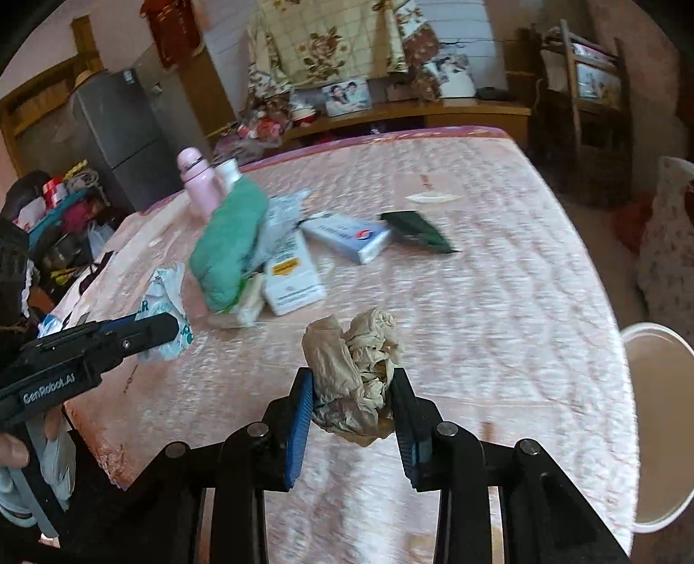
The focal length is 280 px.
**What's the camera's distance to the wrapper located at (169, 307), in centimetres? Answer in JSON.**
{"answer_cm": 14.2}

